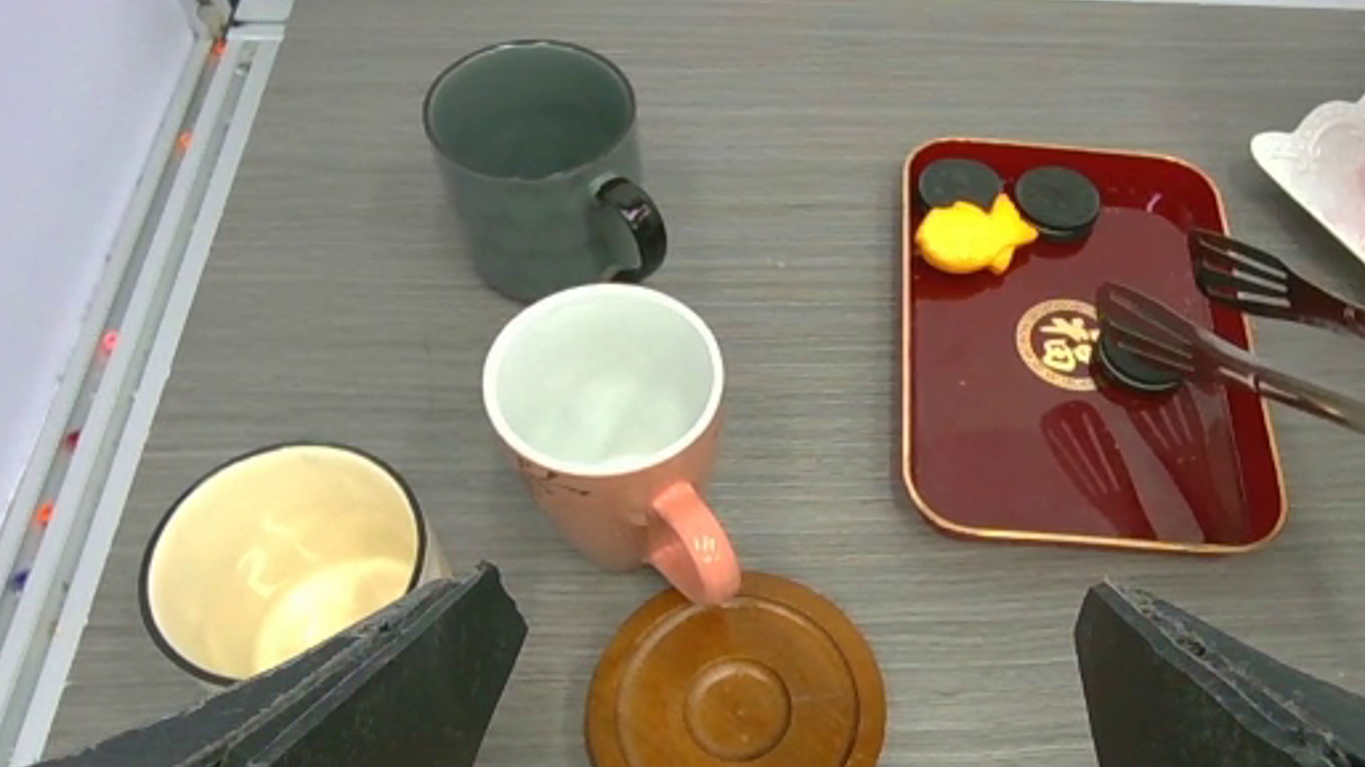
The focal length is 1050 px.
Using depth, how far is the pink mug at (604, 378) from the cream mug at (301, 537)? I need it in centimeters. 12
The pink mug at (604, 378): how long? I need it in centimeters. 11
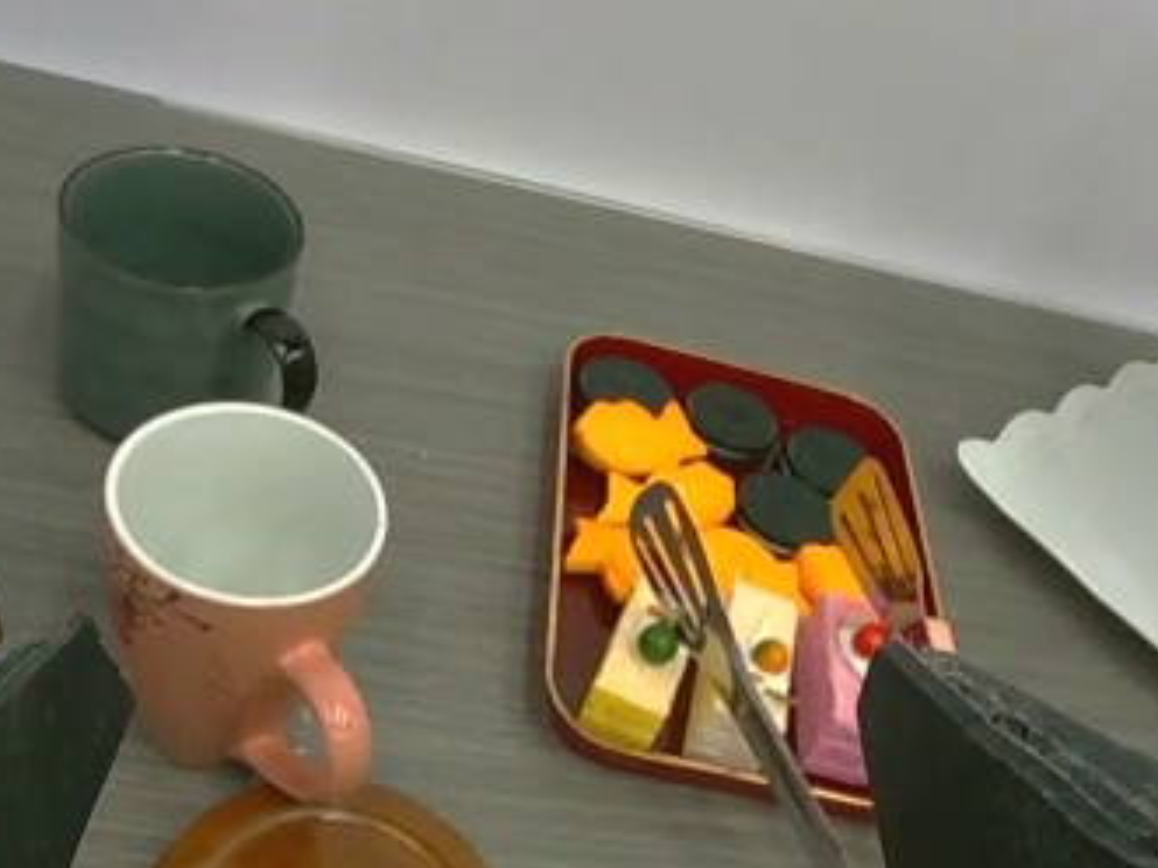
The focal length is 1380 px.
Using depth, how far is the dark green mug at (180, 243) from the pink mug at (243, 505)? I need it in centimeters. 16
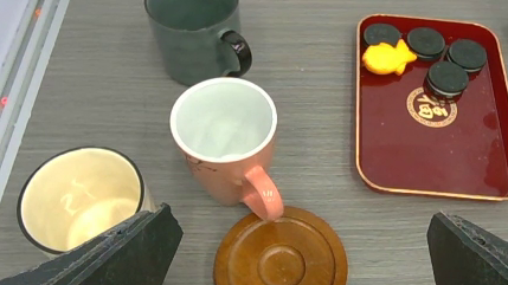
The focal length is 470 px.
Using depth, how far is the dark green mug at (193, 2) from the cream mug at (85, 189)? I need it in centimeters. 23
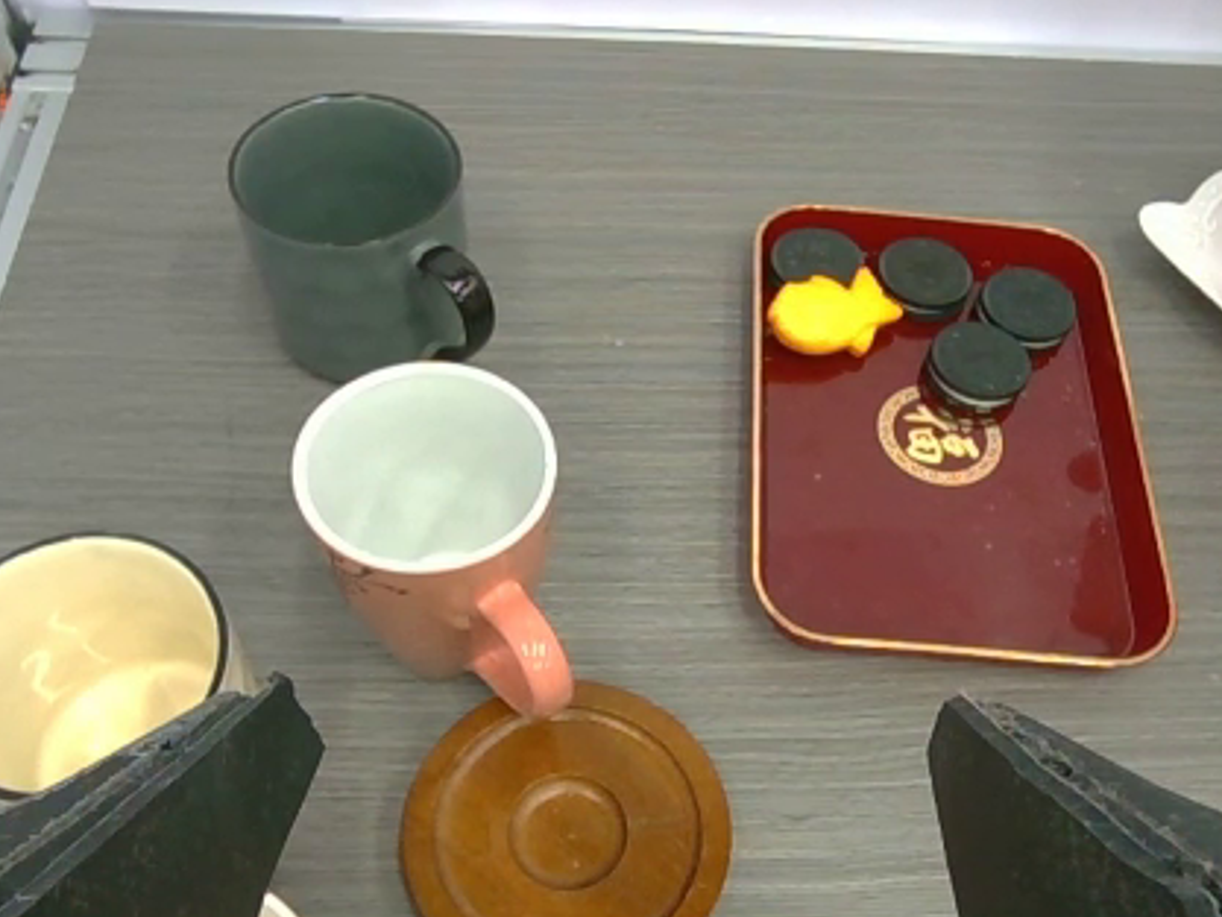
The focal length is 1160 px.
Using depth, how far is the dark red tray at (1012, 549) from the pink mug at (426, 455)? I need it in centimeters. 24
